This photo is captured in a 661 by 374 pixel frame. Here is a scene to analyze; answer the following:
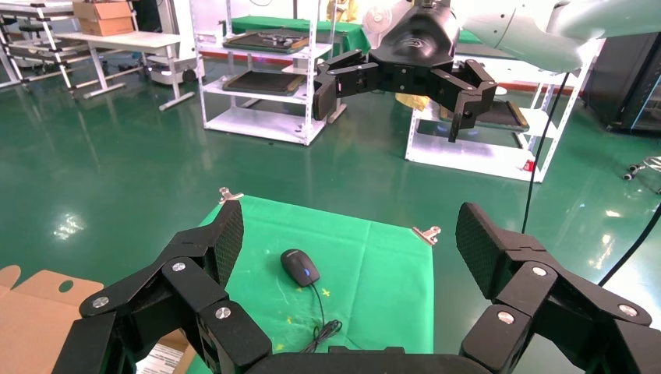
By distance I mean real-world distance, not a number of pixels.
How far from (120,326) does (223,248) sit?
0.151 feet

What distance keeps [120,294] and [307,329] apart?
0.605 m

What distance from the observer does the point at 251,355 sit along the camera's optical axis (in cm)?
7.4

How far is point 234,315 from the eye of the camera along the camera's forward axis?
0.282 ft

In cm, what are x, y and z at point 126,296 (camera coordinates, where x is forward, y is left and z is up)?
(9.5, 5.8, -3.0)

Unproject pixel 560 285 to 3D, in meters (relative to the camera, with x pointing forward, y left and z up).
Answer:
(0.105, -0.072, -0.030)

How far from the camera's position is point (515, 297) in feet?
0.303

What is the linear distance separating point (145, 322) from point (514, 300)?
104 mm

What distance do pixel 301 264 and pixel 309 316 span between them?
112 millimetres

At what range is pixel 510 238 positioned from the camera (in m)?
0.126

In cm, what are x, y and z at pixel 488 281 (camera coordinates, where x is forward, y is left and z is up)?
(12.9, -6.0, -3.5)

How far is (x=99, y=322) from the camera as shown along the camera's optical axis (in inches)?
3.32

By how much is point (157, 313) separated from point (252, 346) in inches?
1.63

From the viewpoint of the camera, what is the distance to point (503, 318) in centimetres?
8.4

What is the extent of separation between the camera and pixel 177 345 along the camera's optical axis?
57.2cm

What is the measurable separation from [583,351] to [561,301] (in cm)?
1.5

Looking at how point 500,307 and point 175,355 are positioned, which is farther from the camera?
point 175,355

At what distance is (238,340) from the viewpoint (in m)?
0.078

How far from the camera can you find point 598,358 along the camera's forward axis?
0.092 metres
